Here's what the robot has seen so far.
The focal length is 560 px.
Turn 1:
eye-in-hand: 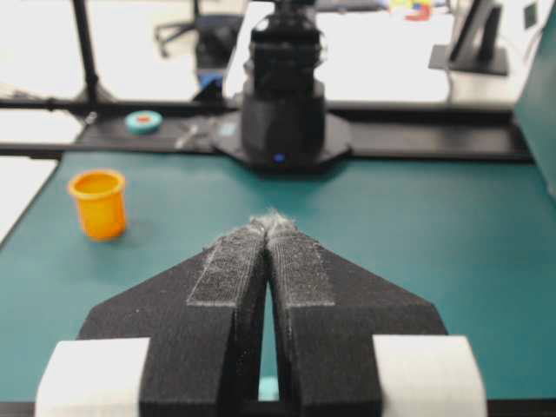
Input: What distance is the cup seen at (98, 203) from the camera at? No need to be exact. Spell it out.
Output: Sixty centimetres
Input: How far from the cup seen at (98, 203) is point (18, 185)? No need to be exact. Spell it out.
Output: Twenty centimetres
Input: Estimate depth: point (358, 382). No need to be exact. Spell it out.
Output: Eight centimetres
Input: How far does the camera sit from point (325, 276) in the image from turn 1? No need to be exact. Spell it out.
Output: Eleven centimetres
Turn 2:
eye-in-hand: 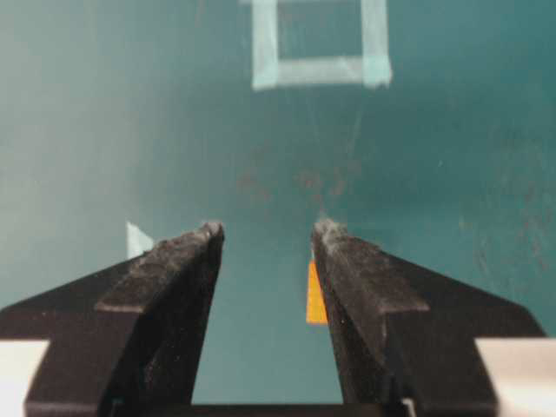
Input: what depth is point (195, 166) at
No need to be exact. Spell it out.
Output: Twenty-six centimetres
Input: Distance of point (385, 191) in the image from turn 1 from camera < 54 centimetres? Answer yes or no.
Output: No
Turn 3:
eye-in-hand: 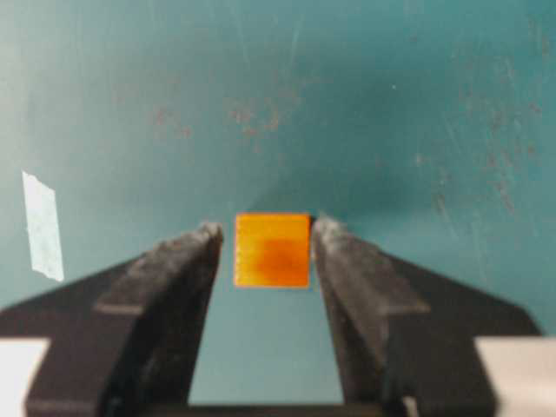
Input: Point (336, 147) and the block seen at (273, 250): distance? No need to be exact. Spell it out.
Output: Five centimetres
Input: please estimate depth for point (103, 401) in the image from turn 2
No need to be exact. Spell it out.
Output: Eight centimetres
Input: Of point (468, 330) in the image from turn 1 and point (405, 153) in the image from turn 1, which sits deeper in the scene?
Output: Point (405, 153) in the image from turn 1
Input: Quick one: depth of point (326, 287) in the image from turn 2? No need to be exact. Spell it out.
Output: Fourteen centimetres
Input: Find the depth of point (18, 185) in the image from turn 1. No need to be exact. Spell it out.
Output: Seventy-four centimetres
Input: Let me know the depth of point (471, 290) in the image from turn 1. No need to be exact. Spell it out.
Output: Fifty-seven centimetres
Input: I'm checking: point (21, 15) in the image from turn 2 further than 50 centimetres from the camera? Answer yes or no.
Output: No
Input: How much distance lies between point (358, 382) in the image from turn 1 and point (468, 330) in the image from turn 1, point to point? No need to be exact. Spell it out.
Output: Forty-eight centimetres
